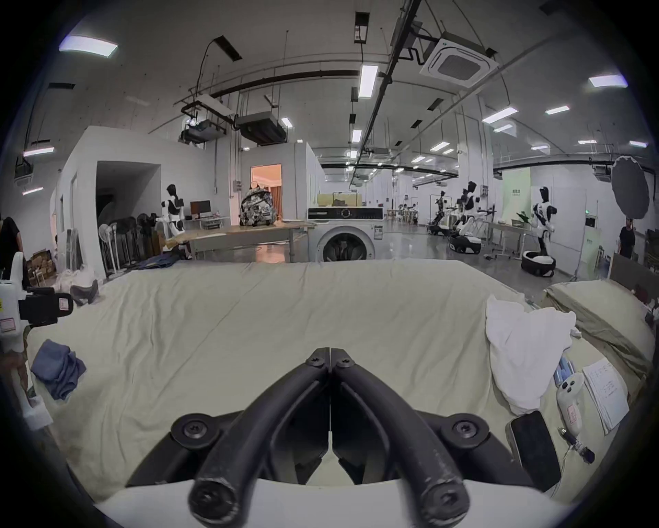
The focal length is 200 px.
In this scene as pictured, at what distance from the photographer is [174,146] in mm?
3590

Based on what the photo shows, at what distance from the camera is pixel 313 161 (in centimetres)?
672.8

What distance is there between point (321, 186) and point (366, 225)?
6.73 meters

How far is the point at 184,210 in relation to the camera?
4358mm

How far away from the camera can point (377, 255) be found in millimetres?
1531

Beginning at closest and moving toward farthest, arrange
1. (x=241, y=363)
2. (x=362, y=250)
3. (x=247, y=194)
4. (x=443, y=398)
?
(x=443, y=398) < (x=241, y=363) < (x=247, y=194) < (x=362, y=250)

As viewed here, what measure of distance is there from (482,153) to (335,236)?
6717 mm

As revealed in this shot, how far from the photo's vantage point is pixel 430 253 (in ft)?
12.29

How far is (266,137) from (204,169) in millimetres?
2228

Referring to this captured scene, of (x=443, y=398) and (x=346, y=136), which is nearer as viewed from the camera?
(x=443, y=398)

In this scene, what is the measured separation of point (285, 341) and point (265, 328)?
0.241ft

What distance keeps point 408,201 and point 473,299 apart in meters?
7.19

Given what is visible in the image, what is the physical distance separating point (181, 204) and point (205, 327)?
397.7cm

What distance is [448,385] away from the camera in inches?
10.04

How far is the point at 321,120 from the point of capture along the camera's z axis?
6.36 m

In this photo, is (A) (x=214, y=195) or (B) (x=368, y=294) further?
(A) (x=214, y=195)

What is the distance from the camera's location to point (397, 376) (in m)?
0.30

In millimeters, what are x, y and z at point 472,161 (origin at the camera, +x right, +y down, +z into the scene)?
(4620, -3314, 4620)

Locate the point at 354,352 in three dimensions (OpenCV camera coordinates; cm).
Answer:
(5.0, 18.0, 36.8)

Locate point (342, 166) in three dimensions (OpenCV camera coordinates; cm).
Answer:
(49.9, -376.6, 691.5)

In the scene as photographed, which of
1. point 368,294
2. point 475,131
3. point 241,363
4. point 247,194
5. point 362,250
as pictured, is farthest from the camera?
point 475,131

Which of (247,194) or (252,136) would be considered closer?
(247,194)

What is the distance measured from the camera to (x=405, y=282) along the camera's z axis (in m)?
0.69
